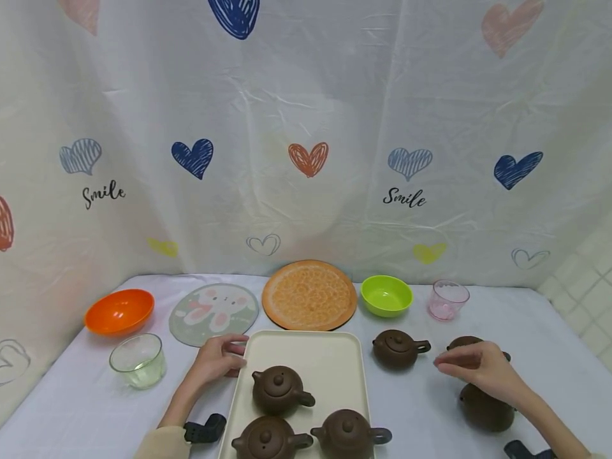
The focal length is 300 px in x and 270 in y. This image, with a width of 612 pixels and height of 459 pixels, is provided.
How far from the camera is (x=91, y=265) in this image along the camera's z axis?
0.607 meters

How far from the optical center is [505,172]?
1.814 feet

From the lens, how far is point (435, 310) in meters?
0.633

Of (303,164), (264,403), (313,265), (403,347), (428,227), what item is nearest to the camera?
(264,403)

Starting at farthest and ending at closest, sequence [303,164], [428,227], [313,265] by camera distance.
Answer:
[313,265] → [428,227] → [303,164]

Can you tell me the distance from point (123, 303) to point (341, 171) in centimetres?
52.2

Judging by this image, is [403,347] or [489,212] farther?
[489,212]

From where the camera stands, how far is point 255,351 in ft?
1.833

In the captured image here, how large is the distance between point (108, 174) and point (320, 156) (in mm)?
393

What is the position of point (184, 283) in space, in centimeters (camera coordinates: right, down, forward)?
(-28.9, 14.2, 73.0)

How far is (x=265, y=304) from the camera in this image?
2.198 feet

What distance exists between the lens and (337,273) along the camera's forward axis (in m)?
0.735

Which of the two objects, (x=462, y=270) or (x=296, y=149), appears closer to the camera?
(x=296, y=149)

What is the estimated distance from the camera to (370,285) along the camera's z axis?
65.4 cm

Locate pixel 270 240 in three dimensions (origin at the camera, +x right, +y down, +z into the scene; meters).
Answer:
(-0.083, 0.028, 0.706)

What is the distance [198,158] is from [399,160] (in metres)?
0.382

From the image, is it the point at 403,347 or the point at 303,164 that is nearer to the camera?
the point at 403,347

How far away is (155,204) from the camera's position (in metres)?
0.625

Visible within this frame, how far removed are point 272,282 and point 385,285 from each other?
0.862ft

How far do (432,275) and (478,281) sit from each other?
4.55 inches

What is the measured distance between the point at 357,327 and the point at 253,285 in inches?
10.35

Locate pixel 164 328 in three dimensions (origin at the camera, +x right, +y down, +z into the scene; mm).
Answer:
(-283, 221, 618)

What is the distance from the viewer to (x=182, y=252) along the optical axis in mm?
707
